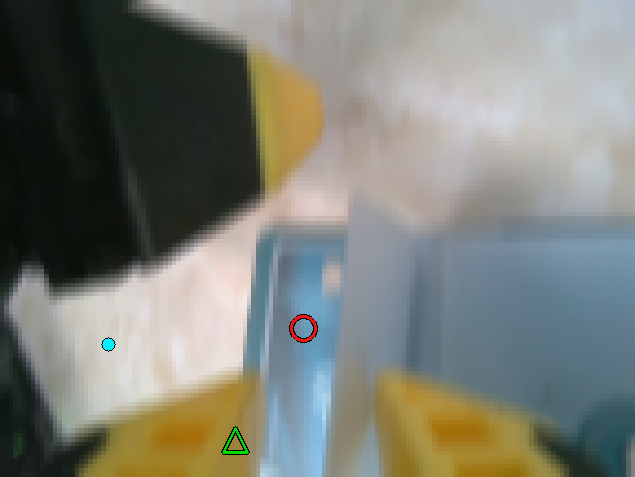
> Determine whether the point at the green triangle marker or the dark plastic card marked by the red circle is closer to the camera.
The point at the green triangle marker, I think.
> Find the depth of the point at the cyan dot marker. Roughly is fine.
Maybe 25 cm.
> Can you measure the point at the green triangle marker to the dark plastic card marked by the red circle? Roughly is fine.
It comes to 8 cm.
